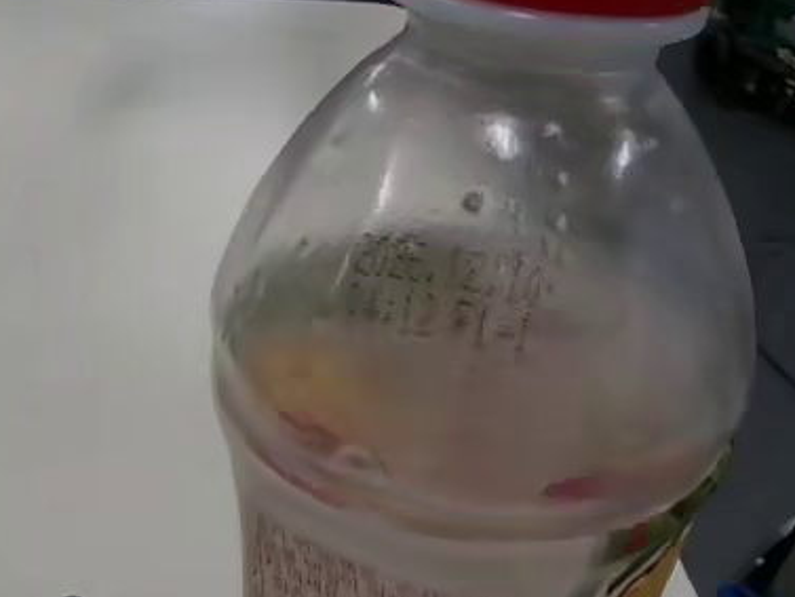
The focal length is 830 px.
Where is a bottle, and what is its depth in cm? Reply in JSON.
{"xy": [477, 549], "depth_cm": 8.6}
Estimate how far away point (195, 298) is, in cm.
36.1
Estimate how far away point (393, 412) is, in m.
0.080
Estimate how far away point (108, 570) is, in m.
0.245
